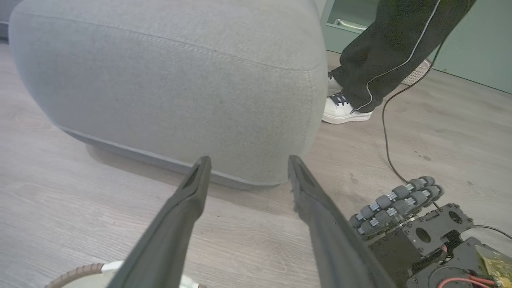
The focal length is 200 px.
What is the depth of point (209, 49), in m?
0.251
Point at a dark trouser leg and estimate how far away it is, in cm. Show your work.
Pixel: (384, 48)
Endpoints: (376, 15), (422, 61)
Size in pixels = √((422 - 376)² + (61 - 15)²) = 65 px
Physical size ≈ 19.5 cm
Distance from the camera = focal length × physical size / size in pixels = 200 × 19.5 / 65 = 60.0 cm
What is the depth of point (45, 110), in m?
0.372
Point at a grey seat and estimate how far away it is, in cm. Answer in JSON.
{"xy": [179, 80], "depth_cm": 26.6}
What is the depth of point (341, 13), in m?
1.407
